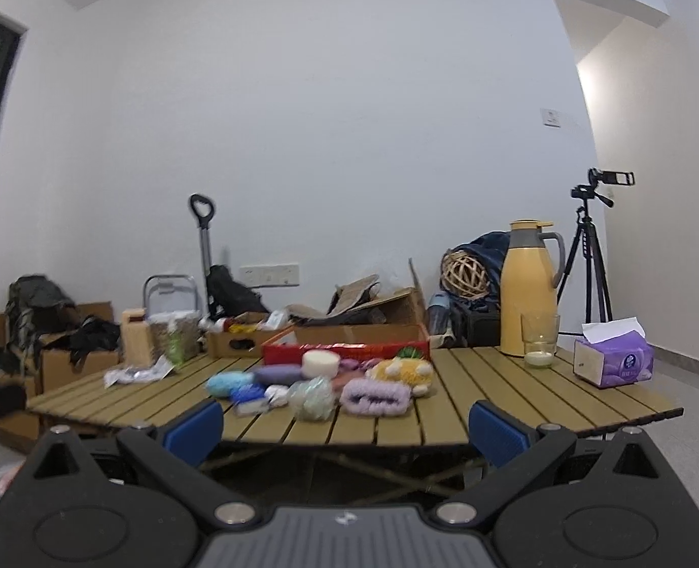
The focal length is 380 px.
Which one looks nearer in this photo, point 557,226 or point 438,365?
point 438,365

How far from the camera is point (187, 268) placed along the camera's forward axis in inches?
63.17

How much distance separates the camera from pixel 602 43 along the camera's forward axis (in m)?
2.219

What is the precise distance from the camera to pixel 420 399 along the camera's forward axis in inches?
22.77

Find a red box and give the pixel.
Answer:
[346, 350]

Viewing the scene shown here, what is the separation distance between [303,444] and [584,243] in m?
1.270

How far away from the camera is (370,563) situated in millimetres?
42

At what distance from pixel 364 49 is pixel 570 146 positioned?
104.5 cm

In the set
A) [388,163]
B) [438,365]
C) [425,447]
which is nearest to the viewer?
[425,447]

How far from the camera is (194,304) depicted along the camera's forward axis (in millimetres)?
1592

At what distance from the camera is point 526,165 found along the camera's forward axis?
58.12 inches

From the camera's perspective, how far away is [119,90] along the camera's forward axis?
1.607 meters

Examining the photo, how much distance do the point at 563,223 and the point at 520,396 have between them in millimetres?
1221

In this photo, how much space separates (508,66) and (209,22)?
5.049ft

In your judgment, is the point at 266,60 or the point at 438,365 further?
the point at 266,60

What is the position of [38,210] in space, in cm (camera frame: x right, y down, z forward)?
(-182.5, -48.2, 163.7)

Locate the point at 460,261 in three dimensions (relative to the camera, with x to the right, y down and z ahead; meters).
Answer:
(0.412, -0.086, 1.368)

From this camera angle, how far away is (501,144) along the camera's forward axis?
1.484 m
